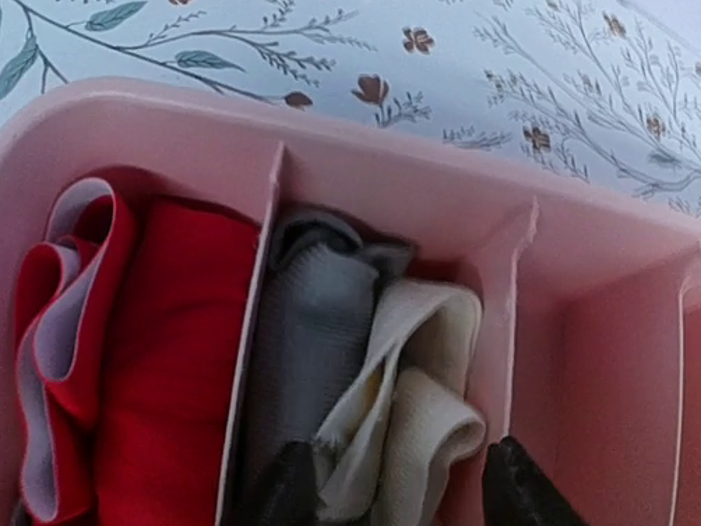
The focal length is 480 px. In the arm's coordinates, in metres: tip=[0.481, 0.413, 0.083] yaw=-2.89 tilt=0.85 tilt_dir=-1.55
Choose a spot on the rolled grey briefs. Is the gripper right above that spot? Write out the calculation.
Rolled grey briefs: pixel (314, 332)
Going straight down, the gripper lands at: (386, 453)
Gap right in the image: about -0.017 m
Gap up in the image: about 0.029 m
Image right, in the arm's axes = (cos(yaw), sin(yaw)) = (cos(-2.89), sin(-2.89)) = (-0.969, -0.249)
Image up, in the arm's axes = (-sin(yaw), cos(yaw)) = (0.249, -0.969)
Move = gap right * image right + gap up * image up = -0.017 * (-0.969, -0.249) + 0.029 * (0.249, -0.969) = (0.024, -0.024) m
New position = tip + move = (0.481, 0.413) + (0.024, -0.024) = (0.505, 0.389) m
Distance to move = sqrt(0.024^2 + (-0.024)^2) = 0.034 m
Lined up (within 0.02 m)? 0.034 >= 0.02, so no
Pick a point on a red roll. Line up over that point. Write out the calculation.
Red roll: pixel (155, 348)
Going straight down, the gripper lands at: (386, 453)
Gap right in the image: about -0.055 m
Gap up in the image: about 0.023 m
Image right, in the arm's axes = (cos(yaw), sin(yaw)) = (cos(-2.89), sin(-2.89)) = (-0.969, -0.249)
Image up, in the arm's axes = (-sin(yaw), cos(yaw)) = (0.249, -0.969)
Move = gap right * image right + gap up * image up = -0.055 * (-0.969, -0.249) + 0.023 * (0.249, -0.969) = (0.059, -0.009) m
New position = tip + move = (0.481, 0.413) + (0.059, -0.009) = (0.540, 0.404) m
Distance to move = sqrt(0.059^2 + (-0.009)^2) = 0.060 m
Already lined up (within 0.02 m)? 0.060 >= 0.02, so no
